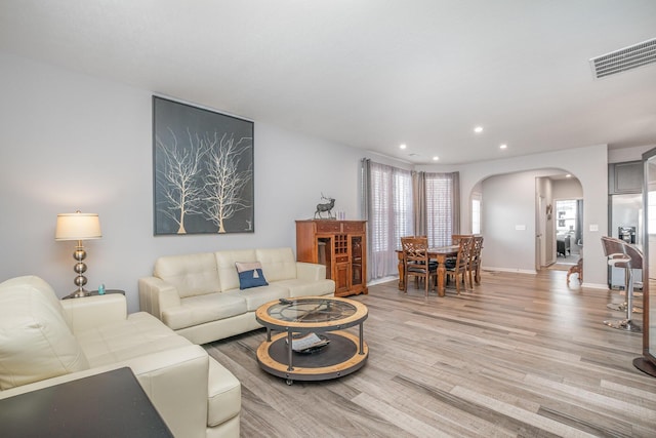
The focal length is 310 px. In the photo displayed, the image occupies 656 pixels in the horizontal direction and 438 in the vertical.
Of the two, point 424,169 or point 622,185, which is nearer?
point 622,185

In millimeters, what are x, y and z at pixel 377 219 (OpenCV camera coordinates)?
(1034, 0, 6473)

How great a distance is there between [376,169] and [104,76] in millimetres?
4710

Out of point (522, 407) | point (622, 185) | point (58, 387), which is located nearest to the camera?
point (58, 387)

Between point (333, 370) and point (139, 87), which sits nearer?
point (333, 370)

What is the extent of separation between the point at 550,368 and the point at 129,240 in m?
4.23

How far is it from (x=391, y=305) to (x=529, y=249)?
198 inches

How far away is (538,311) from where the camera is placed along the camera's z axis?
4340mm

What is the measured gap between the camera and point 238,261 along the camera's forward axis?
400 centimetres

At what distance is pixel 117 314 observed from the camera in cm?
263

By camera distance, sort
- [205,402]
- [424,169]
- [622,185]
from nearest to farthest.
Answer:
[205,402] → [622,185] → [424,169]

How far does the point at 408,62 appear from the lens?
287 centimetres

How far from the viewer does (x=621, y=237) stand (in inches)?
231

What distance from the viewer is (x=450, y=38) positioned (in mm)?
2506

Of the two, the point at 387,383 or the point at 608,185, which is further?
the point at 608,185

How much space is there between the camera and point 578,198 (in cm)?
902

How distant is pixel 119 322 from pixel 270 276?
191cm

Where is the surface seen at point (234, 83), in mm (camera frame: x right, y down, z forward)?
(-996, -1437, 3305)

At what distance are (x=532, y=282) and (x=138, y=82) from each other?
7.53 meters

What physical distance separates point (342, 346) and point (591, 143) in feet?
20.1

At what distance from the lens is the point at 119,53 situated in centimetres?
274

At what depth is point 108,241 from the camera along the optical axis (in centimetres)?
323

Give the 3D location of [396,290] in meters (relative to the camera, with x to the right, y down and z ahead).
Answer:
(1.26, 1.33, 5.75)
